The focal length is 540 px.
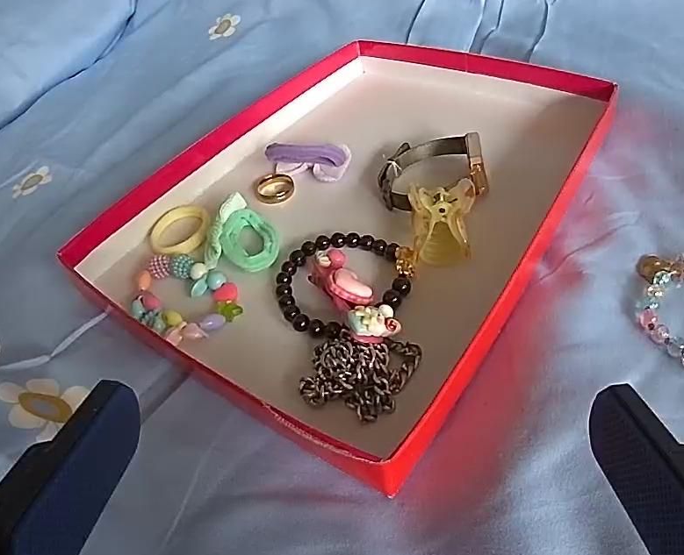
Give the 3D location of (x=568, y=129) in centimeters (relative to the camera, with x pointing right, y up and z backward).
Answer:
(14.2, 9.1, -30.8)

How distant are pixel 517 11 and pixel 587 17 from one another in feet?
0.233

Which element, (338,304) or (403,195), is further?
(403,195)

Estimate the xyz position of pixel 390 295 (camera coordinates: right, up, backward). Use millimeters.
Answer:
(21, -8, -234)

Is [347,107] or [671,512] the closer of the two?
[671,512]

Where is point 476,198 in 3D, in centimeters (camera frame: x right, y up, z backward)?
(7.1, 4.1, -27.7)

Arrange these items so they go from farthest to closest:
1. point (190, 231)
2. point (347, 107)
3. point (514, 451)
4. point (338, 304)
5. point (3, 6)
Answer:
1. point (3, 6)
2. point (347, 107)
3. point (190, 231)
4. point (338, 304)
5. point (514, 451)

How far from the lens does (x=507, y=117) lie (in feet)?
1.094

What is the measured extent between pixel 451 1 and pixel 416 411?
17.35 inches

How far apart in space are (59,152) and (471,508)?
1.614ft

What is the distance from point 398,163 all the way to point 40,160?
14.85 inches

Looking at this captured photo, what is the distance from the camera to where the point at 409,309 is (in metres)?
0.231

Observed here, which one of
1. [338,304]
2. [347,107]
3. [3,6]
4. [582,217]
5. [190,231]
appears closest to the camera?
[338,304]

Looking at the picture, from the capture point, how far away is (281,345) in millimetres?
232

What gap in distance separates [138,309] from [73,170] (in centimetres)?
25.4

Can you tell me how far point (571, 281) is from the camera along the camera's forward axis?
0.223 meters

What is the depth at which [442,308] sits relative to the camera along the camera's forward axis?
0.748ft

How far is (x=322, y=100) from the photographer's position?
0.390 m

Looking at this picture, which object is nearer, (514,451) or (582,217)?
(514,451)

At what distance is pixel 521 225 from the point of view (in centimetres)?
25.4

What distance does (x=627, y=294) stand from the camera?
210 mm

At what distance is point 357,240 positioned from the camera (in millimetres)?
266

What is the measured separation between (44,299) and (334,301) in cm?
17.8
